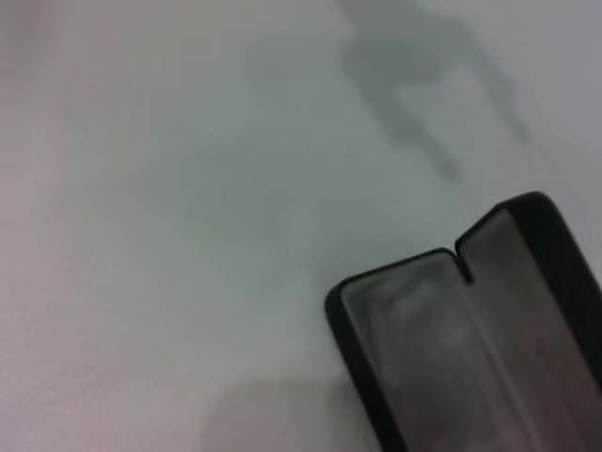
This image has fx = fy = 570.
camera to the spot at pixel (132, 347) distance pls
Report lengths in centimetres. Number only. 21
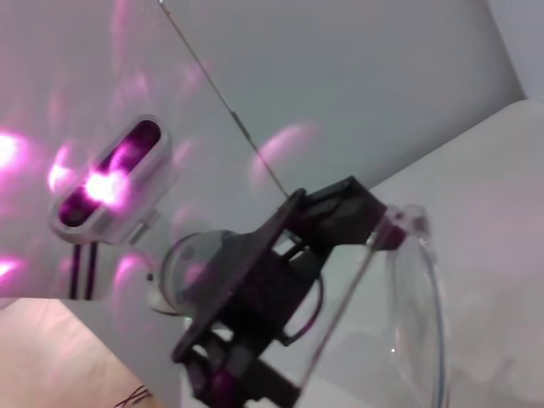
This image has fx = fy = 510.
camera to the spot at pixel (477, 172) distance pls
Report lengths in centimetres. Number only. 67
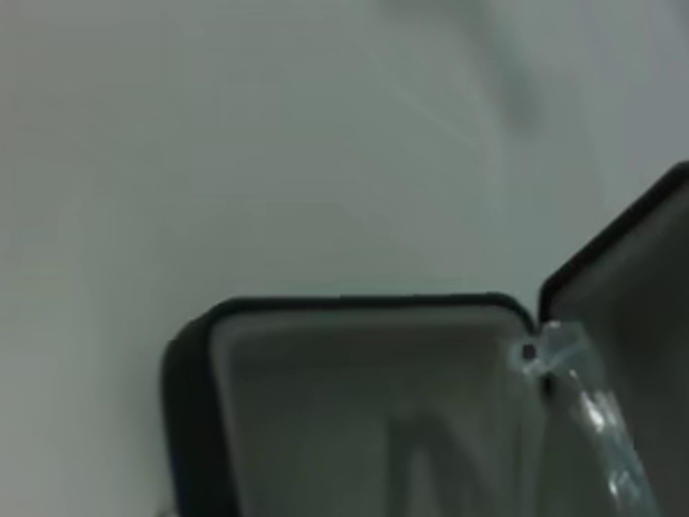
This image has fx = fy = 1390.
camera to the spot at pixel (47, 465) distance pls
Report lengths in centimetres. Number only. 20
